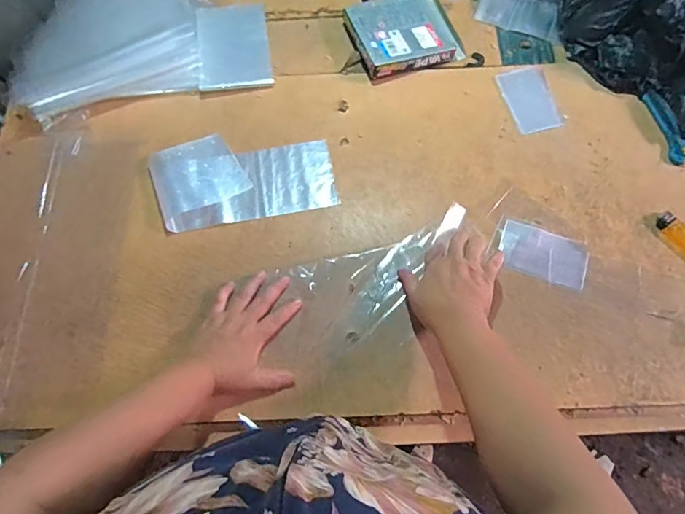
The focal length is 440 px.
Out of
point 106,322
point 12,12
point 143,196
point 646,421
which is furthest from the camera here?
point 12,12

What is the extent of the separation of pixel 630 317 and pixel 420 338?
0.260 metres

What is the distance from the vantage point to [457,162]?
63.3cm

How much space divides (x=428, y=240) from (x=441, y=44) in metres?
0.331

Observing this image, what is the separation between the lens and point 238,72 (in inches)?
27.75

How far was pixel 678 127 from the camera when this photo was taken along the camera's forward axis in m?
0.623

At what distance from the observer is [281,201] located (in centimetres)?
62.2

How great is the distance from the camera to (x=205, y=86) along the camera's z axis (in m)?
0.685

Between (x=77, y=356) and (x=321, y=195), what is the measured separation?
0.364 metres

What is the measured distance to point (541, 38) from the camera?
71.9cm

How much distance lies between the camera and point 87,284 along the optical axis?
1.921 feet

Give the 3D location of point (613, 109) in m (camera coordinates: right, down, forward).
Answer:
(0.405, -0.221, 0.654)

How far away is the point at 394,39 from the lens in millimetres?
689

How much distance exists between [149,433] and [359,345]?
0.246 meters

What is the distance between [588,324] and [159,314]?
0.535 m

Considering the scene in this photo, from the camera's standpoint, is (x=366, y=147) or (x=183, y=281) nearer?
(x=183, y=281)

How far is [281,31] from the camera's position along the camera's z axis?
741 millimetres

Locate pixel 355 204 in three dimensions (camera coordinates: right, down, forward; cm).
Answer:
(1.8, -7.3, 61.4)

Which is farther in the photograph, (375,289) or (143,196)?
(143,196)

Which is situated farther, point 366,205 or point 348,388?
point 366,205

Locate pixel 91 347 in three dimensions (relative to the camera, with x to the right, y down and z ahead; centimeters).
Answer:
(-30.6, 11.0, 55.0)

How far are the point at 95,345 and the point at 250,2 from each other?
1.989ft

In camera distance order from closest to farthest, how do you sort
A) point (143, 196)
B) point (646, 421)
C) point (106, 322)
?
point (646, 421) < point (106, 322) < point (143, 196)
